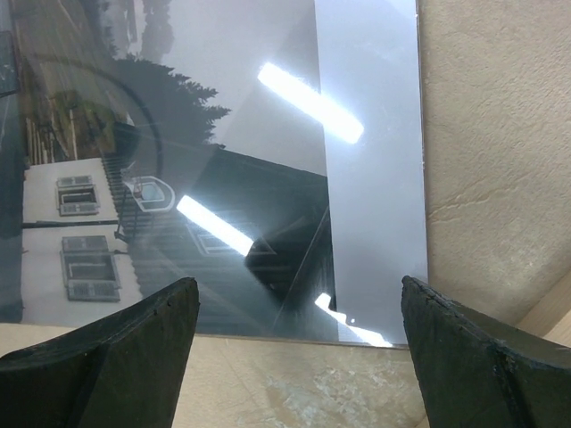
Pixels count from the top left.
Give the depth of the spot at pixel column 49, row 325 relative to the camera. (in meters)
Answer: 0.217 meters
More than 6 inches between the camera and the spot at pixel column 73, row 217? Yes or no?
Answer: Yes
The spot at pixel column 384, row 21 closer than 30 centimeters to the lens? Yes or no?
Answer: Yes
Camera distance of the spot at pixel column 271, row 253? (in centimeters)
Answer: 16.7 centimeters
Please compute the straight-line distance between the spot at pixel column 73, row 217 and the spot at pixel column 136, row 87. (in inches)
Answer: 2.9 inches
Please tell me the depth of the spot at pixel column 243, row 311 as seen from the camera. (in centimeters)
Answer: 17.6 centimeters
